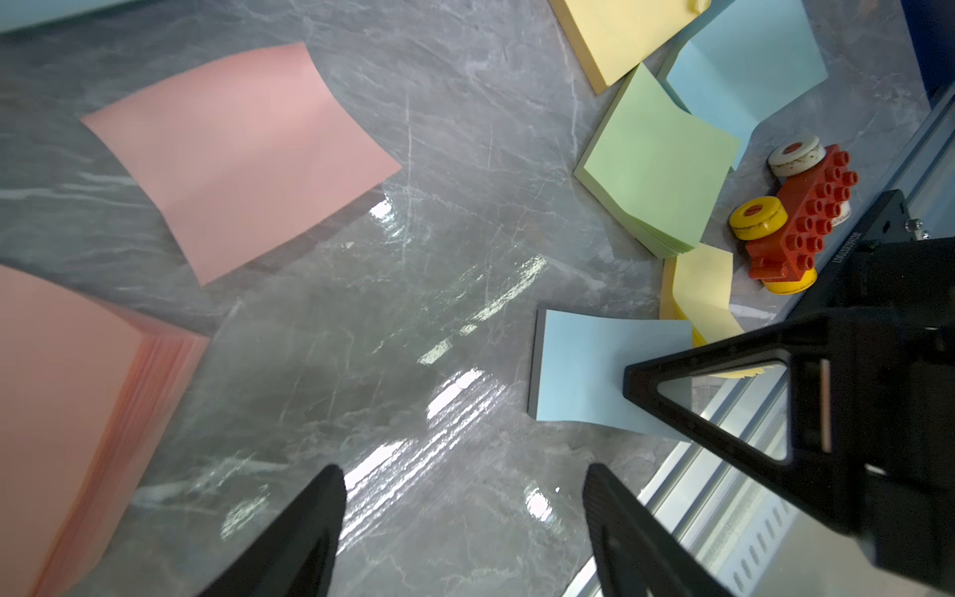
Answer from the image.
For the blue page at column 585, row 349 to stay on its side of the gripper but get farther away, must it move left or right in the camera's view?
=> right
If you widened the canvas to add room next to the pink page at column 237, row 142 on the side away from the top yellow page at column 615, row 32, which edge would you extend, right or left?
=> left
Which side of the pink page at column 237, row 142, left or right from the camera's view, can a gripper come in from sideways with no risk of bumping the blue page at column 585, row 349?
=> left
